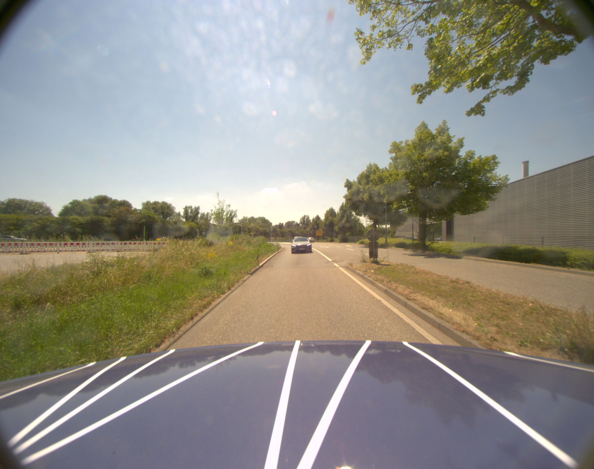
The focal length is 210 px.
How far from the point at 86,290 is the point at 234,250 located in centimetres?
1130

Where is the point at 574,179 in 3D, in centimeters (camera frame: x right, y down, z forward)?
(2336, -482, 1763)

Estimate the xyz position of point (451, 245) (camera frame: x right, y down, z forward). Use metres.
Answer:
(13.77, 0.78, 18.77)

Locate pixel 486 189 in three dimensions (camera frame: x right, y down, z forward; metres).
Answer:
(11.30, -2.81, 12.53)

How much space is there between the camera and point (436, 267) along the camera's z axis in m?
9.55

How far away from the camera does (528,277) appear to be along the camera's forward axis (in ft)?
23.5

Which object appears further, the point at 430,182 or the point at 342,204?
the point at 342,204

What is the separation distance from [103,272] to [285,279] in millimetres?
5640

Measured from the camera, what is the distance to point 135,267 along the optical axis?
6371 millimetres

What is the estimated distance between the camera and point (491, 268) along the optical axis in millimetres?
9031

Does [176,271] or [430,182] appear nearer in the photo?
[176,271]

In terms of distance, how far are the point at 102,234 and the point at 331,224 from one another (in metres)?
62.2

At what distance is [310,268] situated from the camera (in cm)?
1064

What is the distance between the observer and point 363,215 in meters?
29.4

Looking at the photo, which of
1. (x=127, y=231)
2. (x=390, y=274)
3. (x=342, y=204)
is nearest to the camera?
(x=390, y=274)

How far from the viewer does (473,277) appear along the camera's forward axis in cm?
744

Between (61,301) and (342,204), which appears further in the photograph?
(342,204)

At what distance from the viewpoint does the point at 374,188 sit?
2311 centimetres

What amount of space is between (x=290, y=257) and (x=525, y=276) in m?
11.9

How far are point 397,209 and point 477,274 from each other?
1270 cm

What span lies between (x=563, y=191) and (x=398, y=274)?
76.5 ft

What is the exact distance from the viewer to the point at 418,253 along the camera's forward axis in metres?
15.0

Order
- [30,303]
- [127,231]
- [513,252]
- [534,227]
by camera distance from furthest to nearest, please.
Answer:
1. [127,231]
2. [534,227]
3. [513,252]
4. [30,303]
